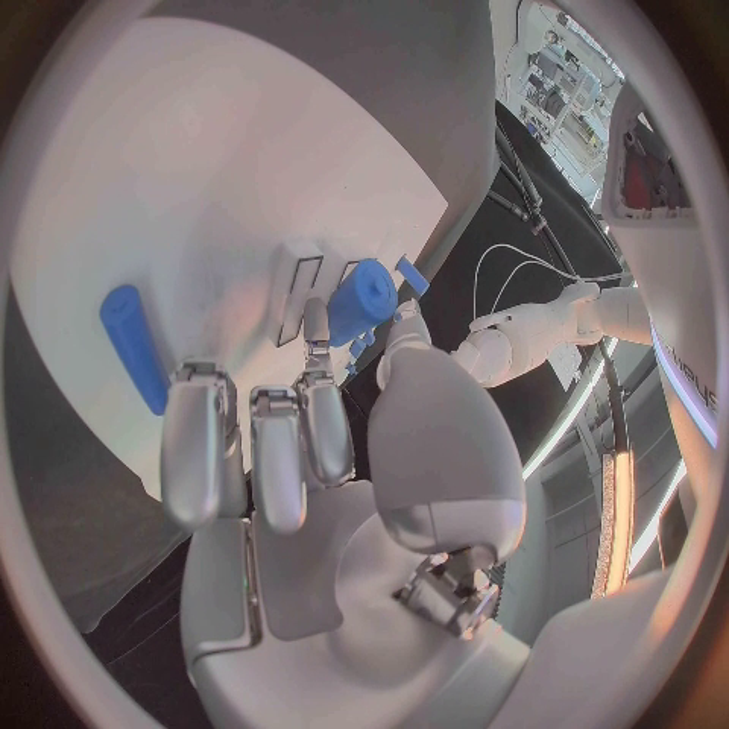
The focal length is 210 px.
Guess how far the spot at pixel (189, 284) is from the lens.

roughly 6.1 centimetres

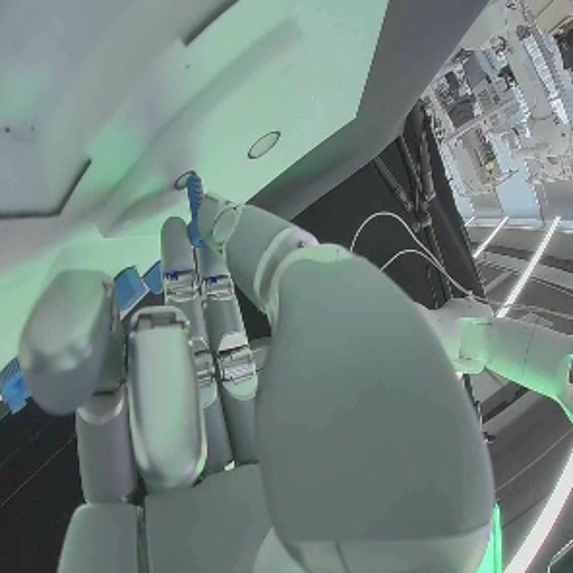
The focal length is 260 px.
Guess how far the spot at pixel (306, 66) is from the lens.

roughly 10.7 centimetres

